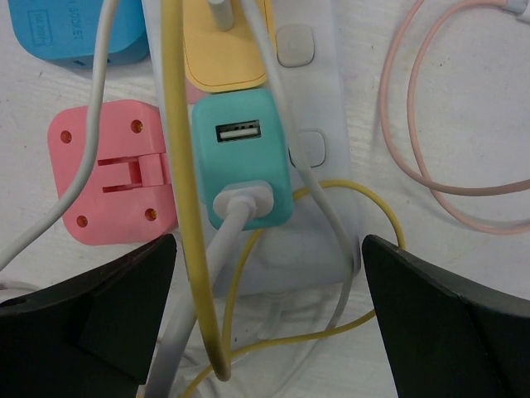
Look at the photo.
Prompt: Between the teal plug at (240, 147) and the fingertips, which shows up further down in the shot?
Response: The fingertips.

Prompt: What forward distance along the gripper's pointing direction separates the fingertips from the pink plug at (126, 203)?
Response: 1.5 centimeters.

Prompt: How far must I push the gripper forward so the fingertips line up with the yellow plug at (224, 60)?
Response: 0.9 centimeters.

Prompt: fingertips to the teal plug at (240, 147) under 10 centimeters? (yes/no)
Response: Yes.

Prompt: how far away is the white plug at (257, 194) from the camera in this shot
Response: 8.6 centimeters.

